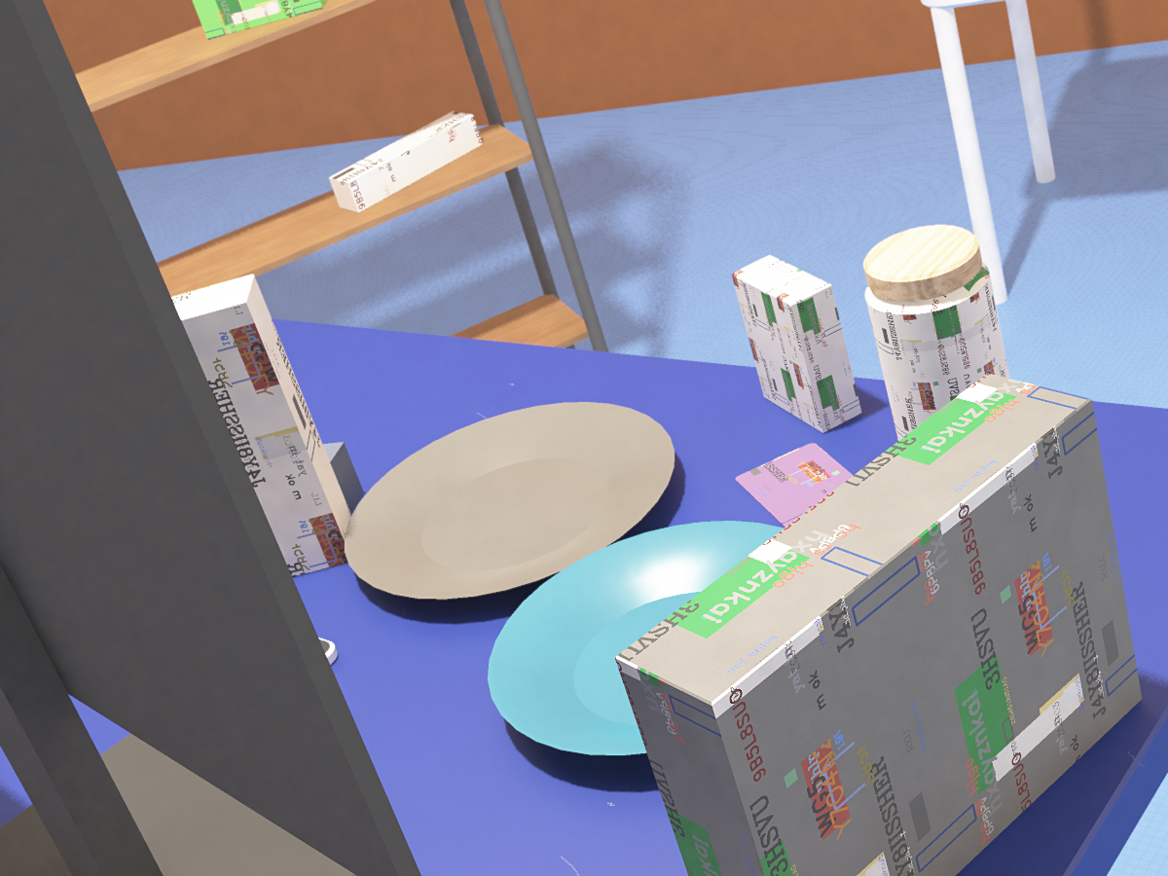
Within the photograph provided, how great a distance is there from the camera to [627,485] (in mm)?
1112

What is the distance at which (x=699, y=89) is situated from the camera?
11.729 feet

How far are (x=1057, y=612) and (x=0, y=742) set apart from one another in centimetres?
49.4

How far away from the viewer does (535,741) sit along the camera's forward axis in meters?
0.939

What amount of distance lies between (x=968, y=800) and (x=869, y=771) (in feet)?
0.231

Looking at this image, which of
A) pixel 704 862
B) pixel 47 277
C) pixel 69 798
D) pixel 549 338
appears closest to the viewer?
pixel 47 277

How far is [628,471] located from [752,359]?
59.41 inches

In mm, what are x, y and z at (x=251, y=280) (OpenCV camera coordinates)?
(-194, -92, 1081)

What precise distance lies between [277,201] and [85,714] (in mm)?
2773

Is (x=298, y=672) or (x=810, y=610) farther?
(x=810, y=610)

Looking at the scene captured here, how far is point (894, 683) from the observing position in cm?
72.4

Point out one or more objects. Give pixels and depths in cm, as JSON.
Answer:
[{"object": "plate", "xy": [509, 500], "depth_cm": 114.5}]

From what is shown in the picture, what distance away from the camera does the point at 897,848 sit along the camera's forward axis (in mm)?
750

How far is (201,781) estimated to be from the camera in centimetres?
97.2

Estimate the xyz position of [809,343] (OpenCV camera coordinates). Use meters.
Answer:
(0.133, -0.056, 1.090)

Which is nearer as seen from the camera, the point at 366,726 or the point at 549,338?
the point at 366,726

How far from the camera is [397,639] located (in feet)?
3.458

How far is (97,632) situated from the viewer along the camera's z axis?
0.761 metres
